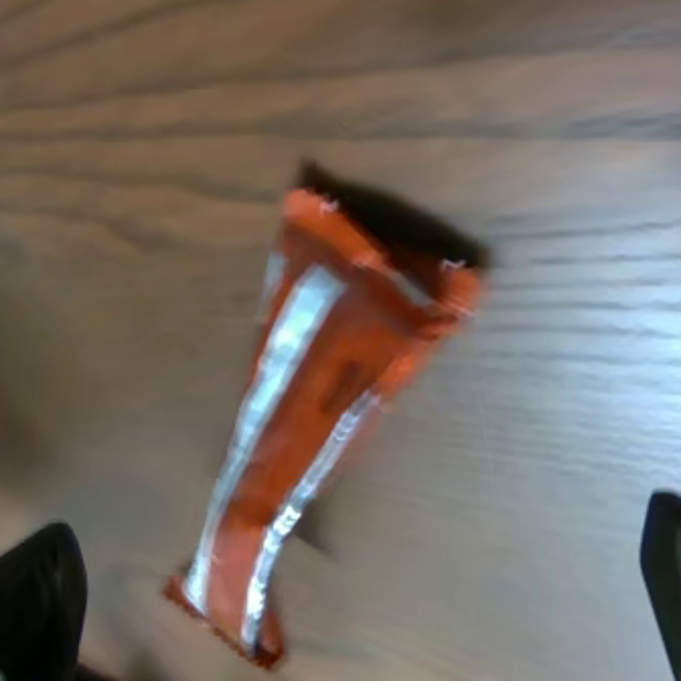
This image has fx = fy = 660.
please estimate depth for the orange snack bar @ column 373, row 270
(Unit: metres) 0.146
How far is the orange snack bar @ column 373, row 270 displaced sideways from the gripper fingers in metres? 0.007 right
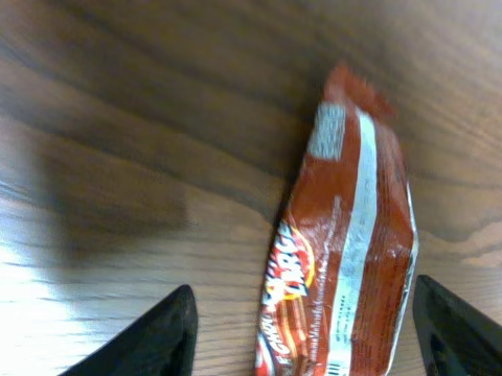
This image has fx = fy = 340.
please estimate depth for the red-orange packet @ column 344, row 250
(Unit: metres) 0.123
How far is the red-orange packet @ column 344, row 250 displaced sideways from the gripper fingers in metres? 0.017 right
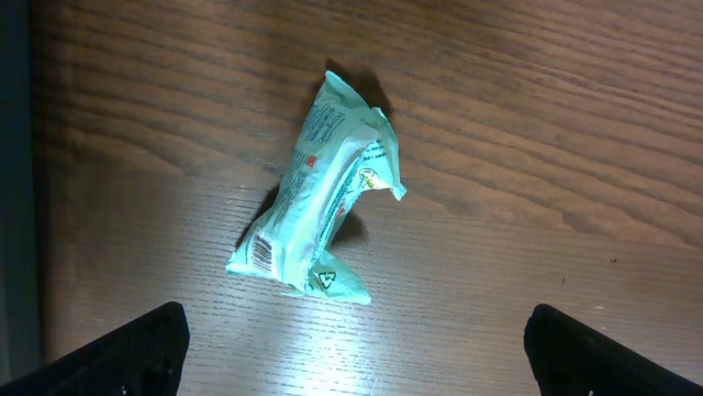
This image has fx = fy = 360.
please estimate depth for the barcode @ column 261, row 246
(Unit: metres) 0.182
How far is the green packet @ column 345, row 153 displaced sideways from the gripper fingers in metres? 0.004 left
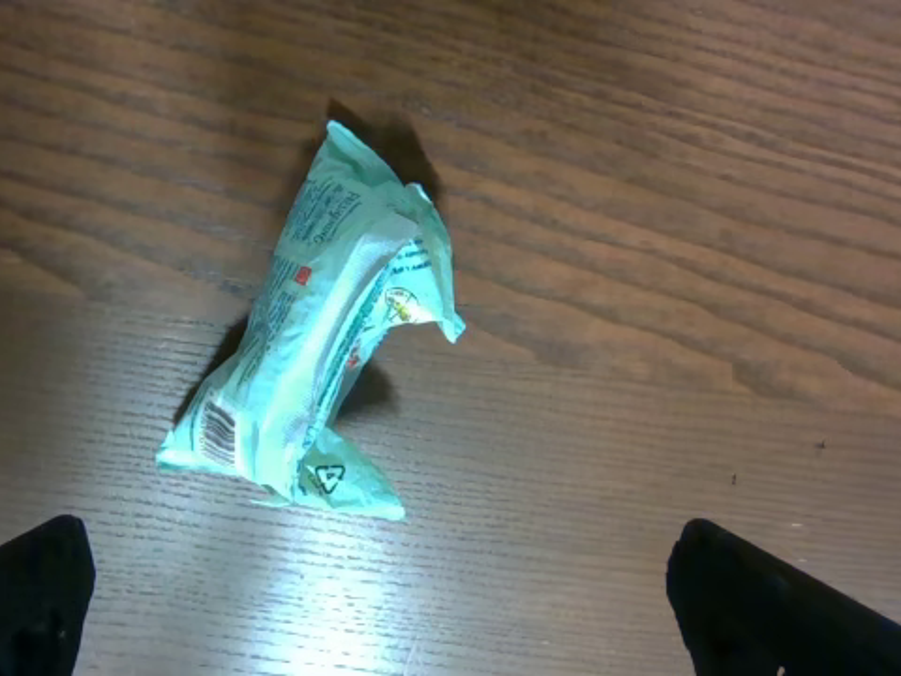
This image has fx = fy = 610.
please estimate depth for the barcode @ column 218, row 421
(Unit: metres) 0.181
How far is the barcode @ column 218, row 421 displaced sideways from the gripper fingers in metres? 0.046 left
